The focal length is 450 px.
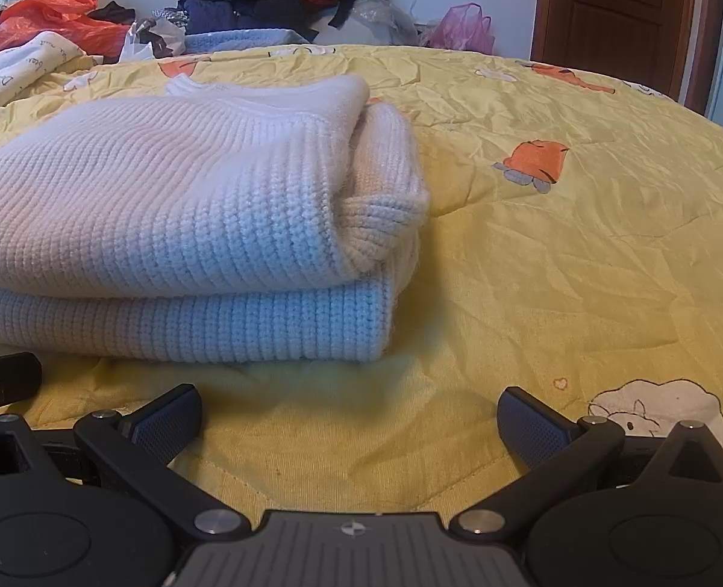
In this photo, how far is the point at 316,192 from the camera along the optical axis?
120 millimetres

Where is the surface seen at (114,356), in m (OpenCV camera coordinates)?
(-0.090, 0.023, 0.146)

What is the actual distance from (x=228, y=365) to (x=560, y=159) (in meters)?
0.274

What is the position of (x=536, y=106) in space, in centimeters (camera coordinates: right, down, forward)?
(18.0, -19.0, 40.7)

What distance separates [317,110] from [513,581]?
0.633 ft

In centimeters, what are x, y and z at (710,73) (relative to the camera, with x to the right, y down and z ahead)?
(103.5, -63.9, 90.0)

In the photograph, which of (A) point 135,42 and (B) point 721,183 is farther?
(A) point 135,42

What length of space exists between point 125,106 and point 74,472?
8.46 inches

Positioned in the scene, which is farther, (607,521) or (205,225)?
(205,225)

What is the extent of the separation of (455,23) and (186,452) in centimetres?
204.8

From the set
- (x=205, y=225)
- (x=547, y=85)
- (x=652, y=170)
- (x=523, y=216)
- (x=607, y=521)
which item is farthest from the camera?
(x=547, y=85)

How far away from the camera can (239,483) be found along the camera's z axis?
0.118 meters

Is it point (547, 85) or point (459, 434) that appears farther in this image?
point (547, 85)

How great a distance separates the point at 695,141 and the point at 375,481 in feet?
1.735

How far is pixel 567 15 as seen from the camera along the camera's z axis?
1.740m

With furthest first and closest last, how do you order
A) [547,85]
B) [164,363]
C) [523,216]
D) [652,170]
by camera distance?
[547,85] > [652,170] > [523,216] > [164,363]

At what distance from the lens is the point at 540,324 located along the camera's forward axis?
6.82 inches

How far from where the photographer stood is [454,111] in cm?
38.5

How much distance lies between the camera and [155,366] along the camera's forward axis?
0.148 meters

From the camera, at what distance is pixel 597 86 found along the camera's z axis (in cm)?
53.4

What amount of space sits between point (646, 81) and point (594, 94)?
202.7 centimetres

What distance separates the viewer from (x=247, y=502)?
4.49 inches

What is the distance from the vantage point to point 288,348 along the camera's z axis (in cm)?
14.4
